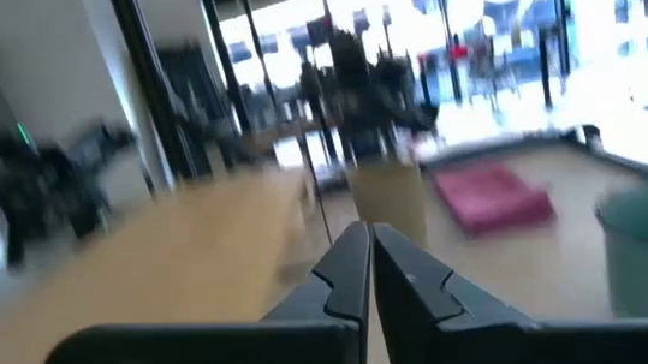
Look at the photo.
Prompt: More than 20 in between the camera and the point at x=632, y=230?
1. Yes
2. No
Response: 2

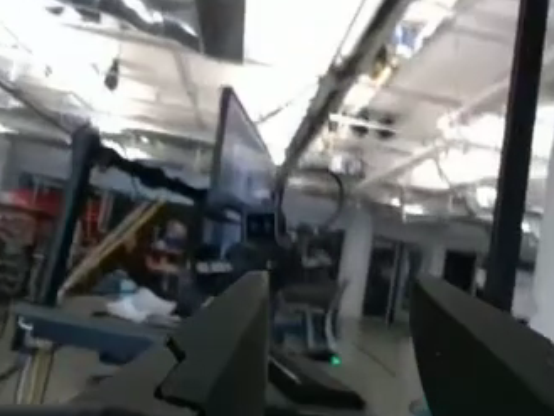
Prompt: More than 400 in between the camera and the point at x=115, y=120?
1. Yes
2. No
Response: 2

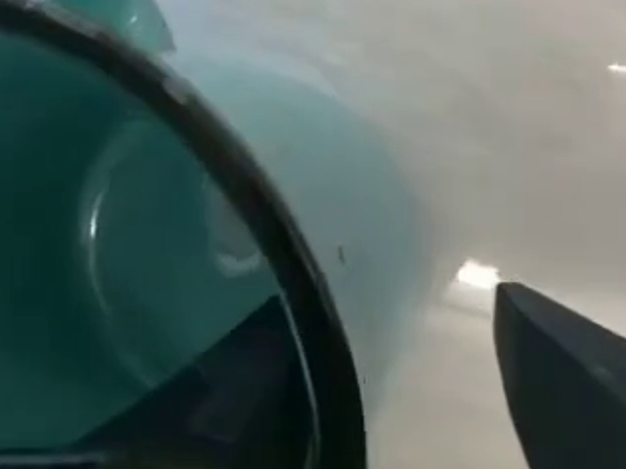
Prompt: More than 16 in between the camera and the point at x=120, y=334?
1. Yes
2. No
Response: 2

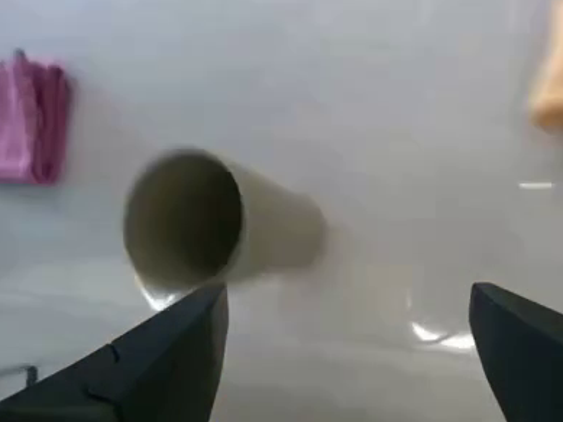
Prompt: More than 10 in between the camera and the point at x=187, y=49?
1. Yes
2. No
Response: 1

